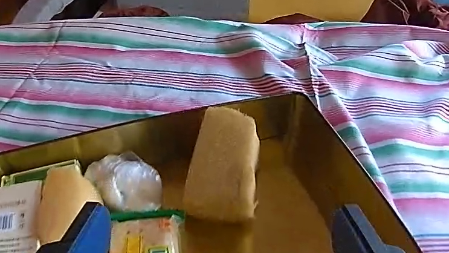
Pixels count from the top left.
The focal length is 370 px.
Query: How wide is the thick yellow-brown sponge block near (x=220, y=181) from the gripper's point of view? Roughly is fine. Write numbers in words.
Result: Five centimetres.
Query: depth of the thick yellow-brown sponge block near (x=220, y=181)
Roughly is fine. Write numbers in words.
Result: Twenty-six centimetres.
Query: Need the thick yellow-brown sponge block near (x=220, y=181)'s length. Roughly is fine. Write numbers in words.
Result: Nine centimetres.
